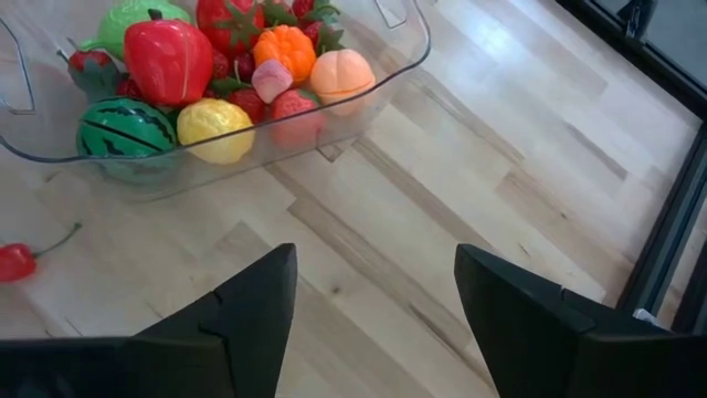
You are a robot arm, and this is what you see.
Input: Homework: given the wrist camera view, must the robot's hand move up or down to point directly at the yellow fruit @ (212, 117)?
Output: Up
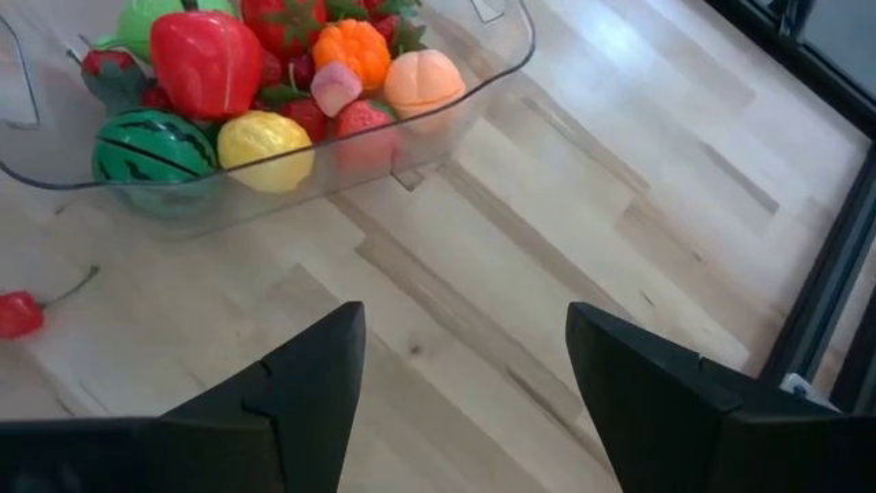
Input: Homework: given the wrist camera view, must the robot's hand move up or down to point directly at the tupperware?
Output: Up
